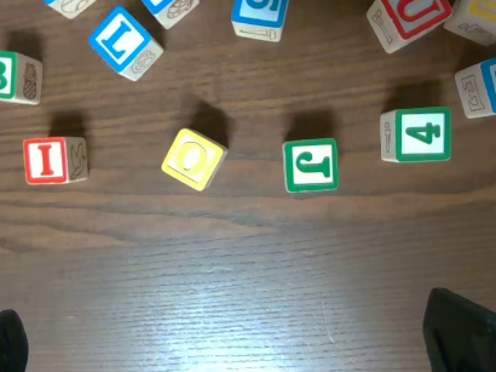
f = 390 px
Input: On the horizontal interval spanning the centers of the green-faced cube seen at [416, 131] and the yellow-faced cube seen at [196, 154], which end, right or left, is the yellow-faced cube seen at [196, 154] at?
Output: left
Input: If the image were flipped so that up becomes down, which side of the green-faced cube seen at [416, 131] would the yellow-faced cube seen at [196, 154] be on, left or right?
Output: left
